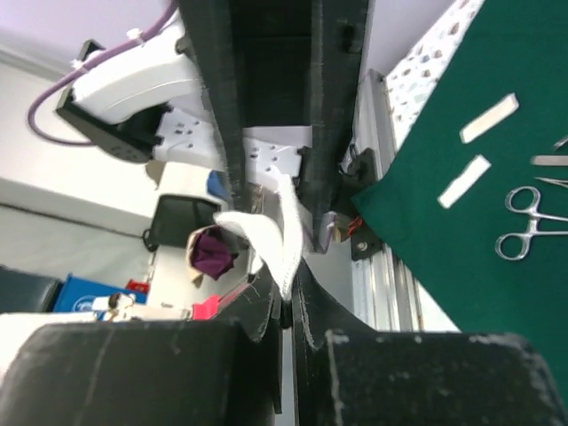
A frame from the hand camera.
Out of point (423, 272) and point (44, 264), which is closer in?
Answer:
Point (423, 272).
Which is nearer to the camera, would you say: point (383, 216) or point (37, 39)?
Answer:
Point (383, 216).
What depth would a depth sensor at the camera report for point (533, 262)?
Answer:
~0.320 metres.
